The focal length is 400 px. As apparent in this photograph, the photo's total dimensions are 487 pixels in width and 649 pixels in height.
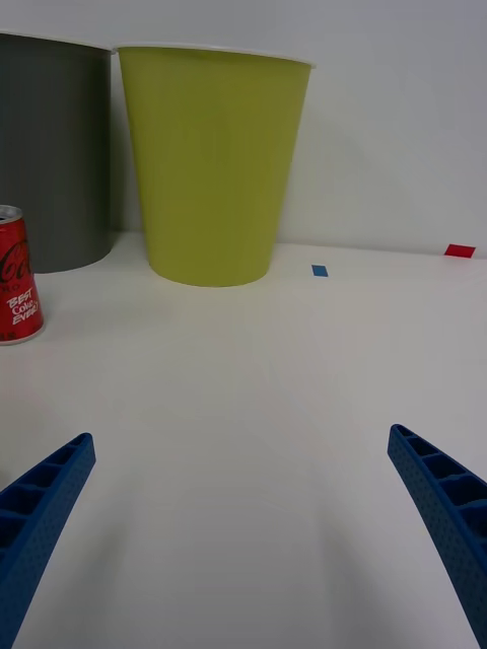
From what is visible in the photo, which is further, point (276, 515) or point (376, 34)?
point (376, 34)

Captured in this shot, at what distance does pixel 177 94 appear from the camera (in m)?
0.349

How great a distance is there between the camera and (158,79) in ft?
1.138

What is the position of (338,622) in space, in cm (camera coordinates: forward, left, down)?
(17.5, -4.3, 13.2)

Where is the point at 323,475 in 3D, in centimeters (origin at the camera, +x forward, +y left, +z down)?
(24.4, -5.0, 9.2)

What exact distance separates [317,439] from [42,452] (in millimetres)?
175

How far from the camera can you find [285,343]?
37.0cm

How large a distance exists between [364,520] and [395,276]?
15.17 inches

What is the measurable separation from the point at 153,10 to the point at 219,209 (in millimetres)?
275

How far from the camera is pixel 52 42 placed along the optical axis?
34.8cm

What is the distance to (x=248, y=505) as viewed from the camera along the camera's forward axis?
0.727 ft

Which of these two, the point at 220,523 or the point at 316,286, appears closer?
the point at 220,523

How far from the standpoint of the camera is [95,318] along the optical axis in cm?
38.1

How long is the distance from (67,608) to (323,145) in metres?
0.566

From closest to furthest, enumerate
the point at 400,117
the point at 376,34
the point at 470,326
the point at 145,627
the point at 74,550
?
the point at 145,627 < the point at 74,550 < the point at 470,326 < the point at 376,34 < the point at 400,117

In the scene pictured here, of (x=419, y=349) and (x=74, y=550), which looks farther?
(x=419, y=349)

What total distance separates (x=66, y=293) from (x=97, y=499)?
26.5cm

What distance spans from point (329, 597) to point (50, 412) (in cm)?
20.4

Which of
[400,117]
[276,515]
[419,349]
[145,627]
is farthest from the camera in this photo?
[400,117]

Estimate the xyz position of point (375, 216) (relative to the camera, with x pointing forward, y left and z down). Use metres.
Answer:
(0.604, -0.204, -0.166)

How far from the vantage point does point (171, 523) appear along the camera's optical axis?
8.22 inches

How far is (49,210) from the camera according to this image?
0.426 meters

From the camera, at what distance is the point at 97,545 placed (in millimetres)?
196
